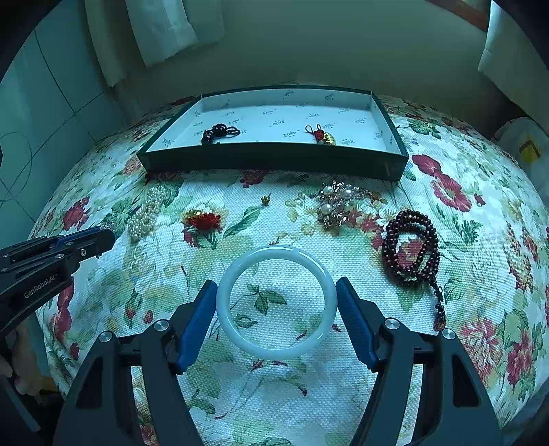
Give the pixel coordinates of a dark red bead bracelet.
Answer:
(412,249)

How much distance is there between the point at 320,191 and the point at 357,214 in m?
0.042

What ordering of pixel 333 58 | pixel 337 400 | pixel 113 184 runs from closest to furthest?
1. pixel 337 400
2. pixel 113 184
3. pixel 333 58

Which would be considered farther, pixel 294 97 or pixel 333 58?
pixel 333 58

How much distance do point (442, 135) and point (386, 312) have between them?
0.343 meters

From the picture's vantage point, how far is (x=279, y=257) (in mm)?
127

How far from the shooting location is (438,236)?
15.5 cm

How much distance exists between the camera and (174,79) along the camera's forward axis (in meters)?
0.503

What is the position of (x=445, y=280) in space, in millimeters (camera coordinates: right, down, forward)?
(140, 42, 130)

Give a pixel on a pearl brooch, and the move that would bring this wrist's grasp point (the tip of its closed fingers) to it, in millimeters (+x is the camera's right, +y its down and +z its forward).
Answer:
(335, 204), offset (47, -57, 42)

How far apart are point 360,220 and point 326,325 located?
0.102 meters

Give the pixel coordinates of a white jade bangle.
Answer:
(276, 301)

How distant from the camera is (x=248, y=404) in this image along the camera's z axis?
0.327ft

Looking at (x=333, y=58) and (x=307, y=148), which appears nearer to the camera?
(x=307, y=148)

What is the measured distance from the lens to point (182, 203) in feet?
0.685

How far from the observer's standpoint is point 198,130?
30.9cm

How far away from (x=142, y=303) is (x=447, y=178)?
1.181 ft

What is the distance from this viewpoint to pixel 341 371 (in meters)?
0.108

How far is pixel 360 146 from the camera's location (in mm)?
237

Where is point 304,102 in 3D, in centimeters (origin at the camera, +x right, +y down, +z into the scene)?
(4.9, -23.1, 33.0)
